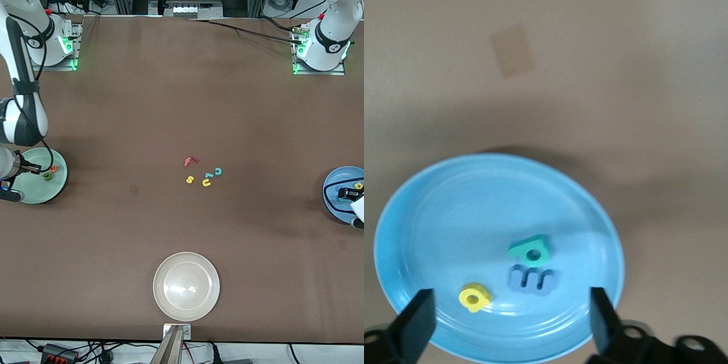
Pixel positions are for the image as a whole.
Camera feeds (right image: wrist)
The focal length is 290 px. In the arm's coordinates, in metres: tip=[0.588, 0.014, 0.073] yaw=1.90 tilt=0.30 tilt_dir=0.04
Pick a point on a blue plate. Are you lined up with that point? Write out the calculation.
Blue plate: at (439, 220)
Going straight down, the gripper lands at: (526, 227)
Offset right in the picture ≈ -0.071 m
Offset up in the picture ≈ 0.006 m
Picture right, in the arm's axes = (cos(yaw), sin(yaw)) = (cos(1.90), sin(1.90)) = (-0.323, 0.946)
Picture up, in the arm's axes = (-sin(yaw), cos(yaw)) = (-0.946, -0.323)
Move = offset right × picture right + offset up × picture up = -0.071 × (-0.323, 0.946) + 0.006 × (-0.946, -0.323) = (0.017, -0.069) m
Goal = tip + move = (0.588, 0.014) + (0.017, -0.069) = (0.605, -0.055) m
Distance to move = √(0.017² + (-0.069)²) = 0.071 m
Lined up (within 0.02 m)? 0.071 ≥ 0.02, so no
